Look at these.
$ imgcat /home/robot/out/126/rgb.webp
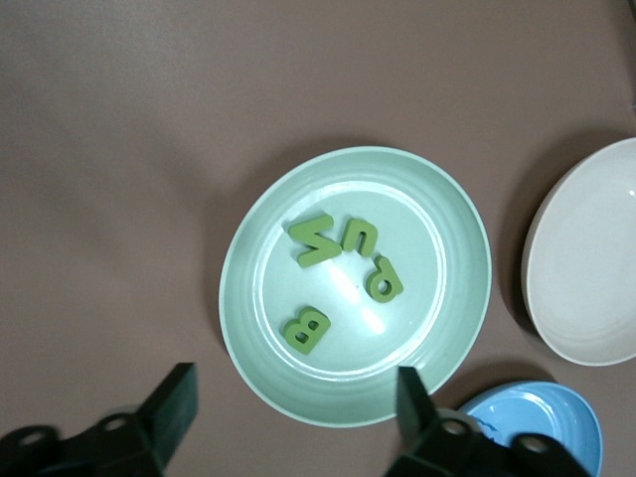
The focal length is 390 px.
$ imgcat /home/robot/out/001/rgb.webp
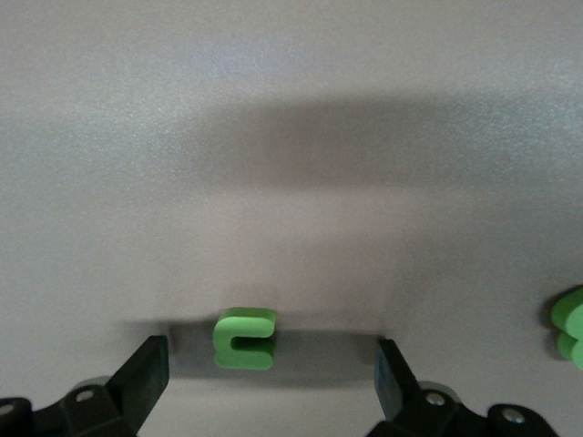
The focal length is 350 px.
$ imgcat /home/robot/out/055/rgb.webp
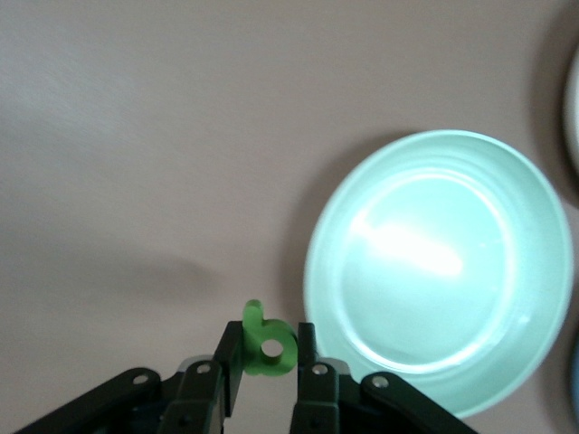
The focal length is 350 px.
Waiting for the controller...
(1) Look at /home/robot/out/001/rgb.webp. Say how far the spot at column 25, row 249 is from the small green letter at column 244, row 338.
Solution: 9.5 centimetres.
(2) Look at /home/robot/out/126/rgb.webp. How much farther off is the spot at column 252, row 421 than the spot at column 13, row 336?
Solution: 5.3 centimetres.
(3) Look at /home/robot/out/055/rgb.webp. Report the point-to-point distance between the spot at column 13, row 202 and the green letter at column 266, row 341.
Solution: 16.9 centimetres.
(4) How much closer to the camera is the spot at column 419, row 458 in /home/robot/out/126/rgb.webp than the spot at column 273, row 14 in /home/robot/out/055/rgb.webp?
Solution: 13.5 centimetres.
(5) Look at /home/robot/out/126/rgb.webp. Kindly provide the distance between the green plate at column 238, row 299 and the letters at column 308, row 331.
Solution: 5.7 centimetres.
